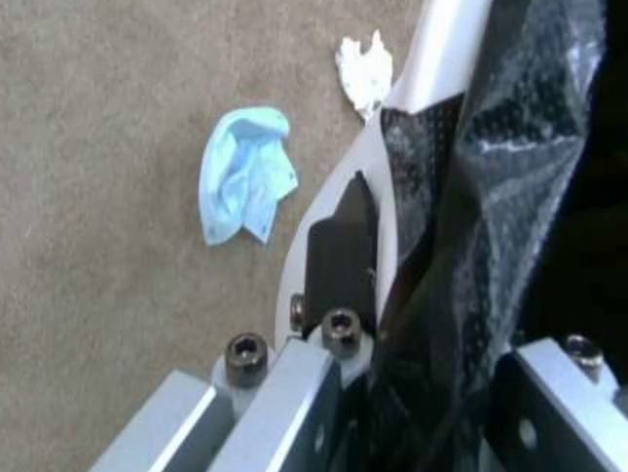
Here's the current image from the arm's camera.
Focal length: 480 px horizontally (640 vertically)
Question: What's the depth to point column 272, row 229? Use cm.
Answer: 47.0 cm from the camera.

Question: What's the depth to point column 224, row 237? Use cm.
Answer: 41.2 cm from the camera.

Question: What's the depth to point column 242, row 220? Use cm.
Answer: 43.2 cm from the camera.

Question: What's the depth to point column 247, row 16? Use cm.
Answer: 51.8 cm from the camera.

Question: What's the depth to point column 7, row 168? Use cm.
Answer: 37.0 cm from the camera.

